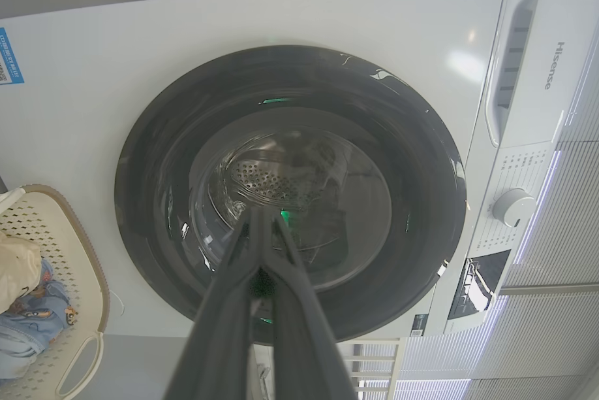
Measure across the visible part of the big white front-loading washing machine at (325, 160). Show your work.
Actual size: about 79.6 cm
Edges: (1, 175), (552, 150)
Size in the image = sqrt((552 - 1)^2 + (175 - 150)^2) = 552 px
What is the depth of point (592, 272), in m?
1.548
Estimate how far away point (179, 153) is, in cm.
41.5
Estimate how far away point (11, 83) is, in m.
0.401
